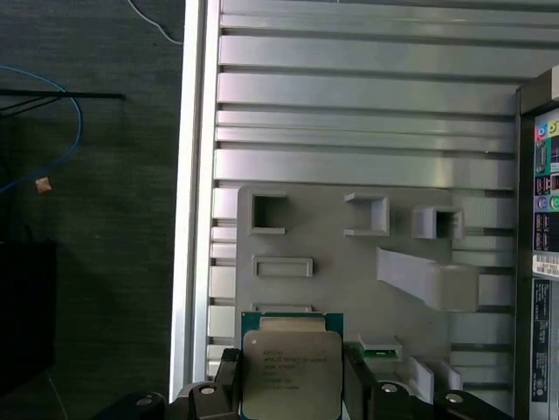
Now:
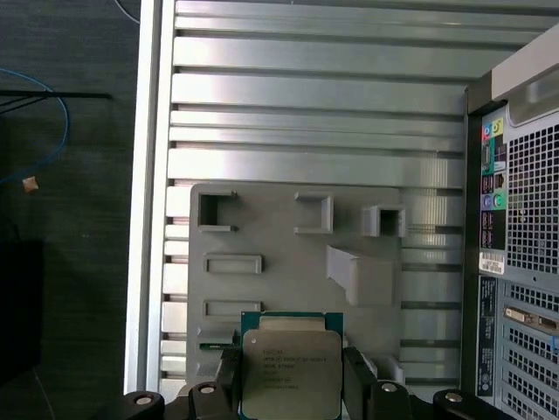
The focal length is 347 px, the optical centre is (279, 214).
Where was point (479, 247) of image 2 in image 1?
[533, 249]
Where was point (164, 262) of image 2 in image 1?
[210, 265]
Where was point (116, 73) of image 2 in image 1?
[129, 73]
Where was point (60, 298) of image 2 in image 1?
[73, 300]
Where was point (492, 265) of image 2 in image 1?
[549, 268]
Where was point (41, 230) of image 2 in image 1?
[54, 231]
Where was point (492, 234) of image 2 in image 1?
[548, 237]
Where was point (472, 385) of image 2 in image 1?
[526, 390]
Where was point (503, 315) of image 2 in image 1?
[557, 319]
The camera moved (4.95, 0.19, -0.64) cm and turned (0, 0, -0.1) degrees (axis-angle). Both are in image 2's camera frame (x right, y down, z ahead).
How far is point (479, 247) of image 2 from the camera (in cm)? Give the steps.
Match in image 1: (533, 249)
Lens distortion: small
Without the rotation = (533, 249) rotated by (0, 0, 0.1) degrees = (533, 249)
Parallax in x = 533 - 479 = 54 px
Pixels from centre = 533 - 279 = 254 px
Depth = (focal length * move right - pixels from centre * move ahead) / parallax = (347 * 4.95 - 254 * (-0.64)) / 54 = (1717.65 - (-162.56)) / 54 = 1880.21 / 54 = 34.8 cm
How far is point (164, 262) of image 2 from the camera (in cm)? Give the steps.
Match in image 1: (210, 265)
Lens distortion: small
Without the rotation = (210, 265) rotated by (0, 0, 0.1) degrees = (210, 265)
Parallax in x = 210 - 164 = 46 px
Pixels from centre = 210 - 279 = -69 px
Depth = (focal length * move right - pixels from centre * move ahead) / parallax = (347 * 4.95 - (-69) * (-0.64)) / 46 = (1717.65 - 44.16) / 46 = 1673.49 / 46 = 36.4 cm
